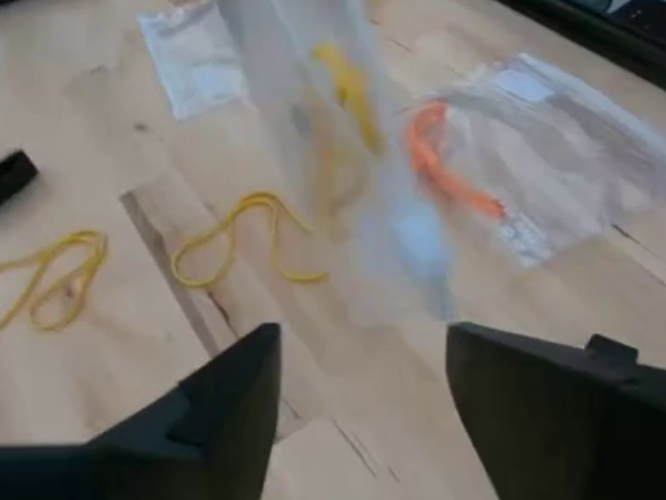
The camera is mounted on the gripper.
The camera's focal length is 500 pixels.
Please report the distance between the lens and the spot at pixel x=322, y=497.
Approx. 21.4 cm.
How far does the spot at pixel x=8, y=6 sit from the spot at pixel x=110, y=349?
Approx. 43.5 cm.
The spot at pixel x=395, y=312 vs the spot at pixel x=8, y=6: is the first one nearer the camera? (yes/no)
Yes.
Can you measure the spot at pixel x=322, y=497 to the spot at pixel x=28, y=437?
Approx. 14.6 cm.
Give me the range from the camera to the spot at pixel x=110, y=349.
Approx. 26.1 cm.
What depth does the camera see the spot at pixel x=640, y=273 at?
Approx. 27.2 cm.
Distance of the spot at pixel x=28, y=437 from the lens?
Approx. 23.5 cm.
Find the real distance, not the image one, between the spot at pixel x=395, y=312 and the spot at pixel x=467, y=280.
Approx. 4.5 cm.
